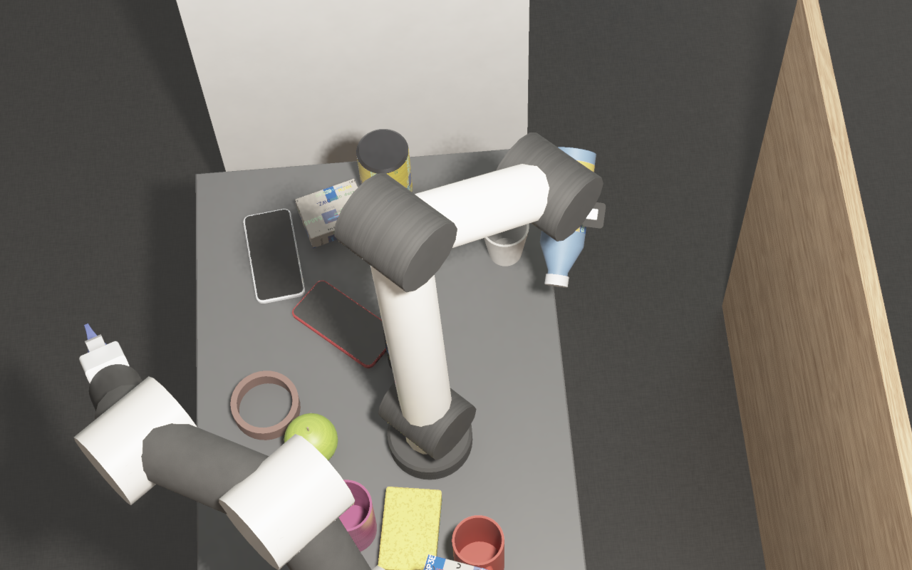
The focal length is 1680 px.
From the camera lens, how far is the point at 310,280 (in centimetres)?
239.5

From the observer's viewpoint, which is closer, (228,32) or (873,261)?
(873,261)

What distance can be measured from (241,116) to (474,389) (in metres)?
0.74

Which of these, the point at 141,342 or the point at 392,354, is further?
the point at 141,342

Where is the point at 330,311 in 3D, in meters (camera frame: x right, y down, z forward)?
(-0.177, 0.038, 2.361)

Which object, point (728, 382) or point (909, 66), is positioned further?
point (909, 66)

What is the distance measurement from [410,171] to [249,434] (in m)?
0.44

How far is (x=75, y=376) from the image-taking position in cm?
300.6

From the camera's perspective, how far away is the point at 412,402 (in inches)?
81.68

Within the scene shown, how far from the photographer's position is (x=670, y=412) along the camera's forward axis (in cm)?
294.0

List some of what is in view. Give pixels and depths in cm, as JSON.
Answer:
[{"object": "phone", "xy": [273, 256], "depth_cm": 240.5}]

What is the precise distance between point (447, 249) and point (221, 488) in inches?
14.42

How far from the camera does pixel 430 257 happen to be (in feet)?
5.66

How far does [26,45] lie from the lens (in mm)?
3344

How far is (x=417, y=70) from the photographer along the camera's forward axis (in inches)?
106.51

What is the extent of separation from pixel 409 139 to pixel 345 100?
16.5cm

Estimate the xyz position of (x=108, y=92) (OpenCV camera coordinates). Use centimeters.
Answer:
(-67.9, -37.7, 328.7)

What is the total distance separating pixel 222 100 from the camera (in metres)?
2.74
